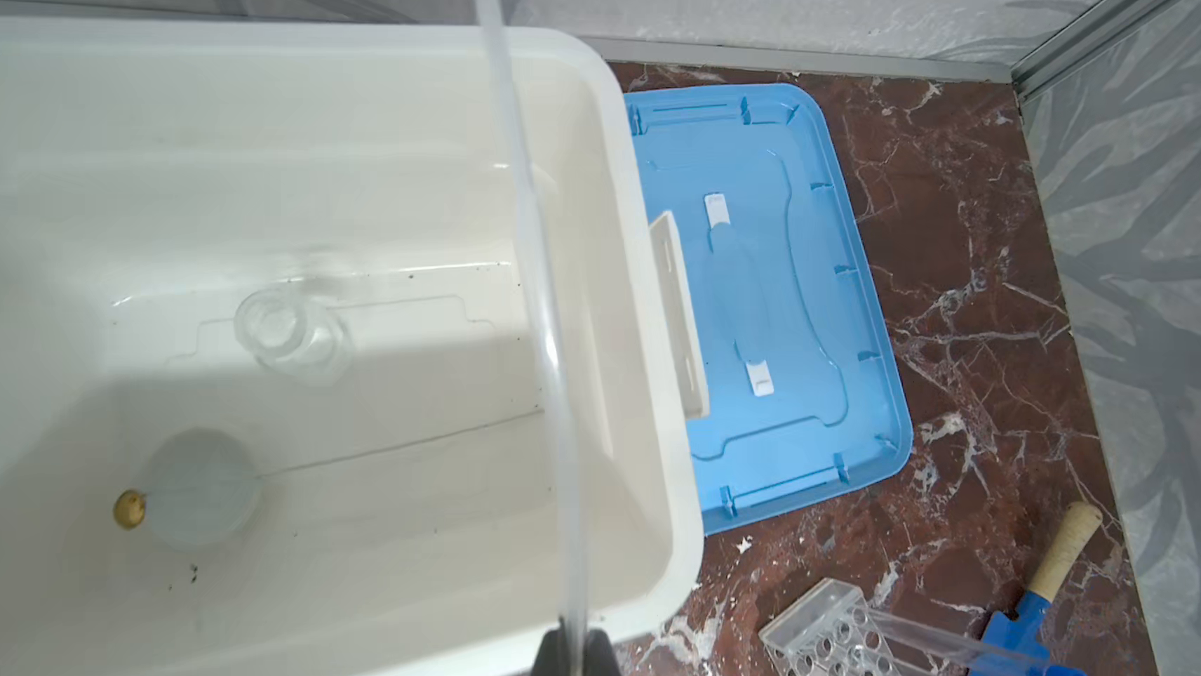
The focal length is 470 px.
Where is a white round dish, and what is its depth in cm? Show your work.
Position in the image: (200, 487)
Opposite edges: (167, 441), (227, 537)
Span in pixels = sqrt((227 - 167)**2 + (537 - 441)**2) = 113 px
Physical span ~ 6.3 cm
Distance = focal length * physical span / span in pixels = 470 * 6.3 / 113 = 26.2 cm
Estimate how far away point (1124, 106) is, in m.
0.486
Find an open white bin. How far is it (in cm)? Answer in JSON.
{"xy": [633, 349], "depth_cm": 20.4}
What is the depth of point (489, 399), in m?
0.343
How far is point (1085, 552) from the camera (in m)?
0.445
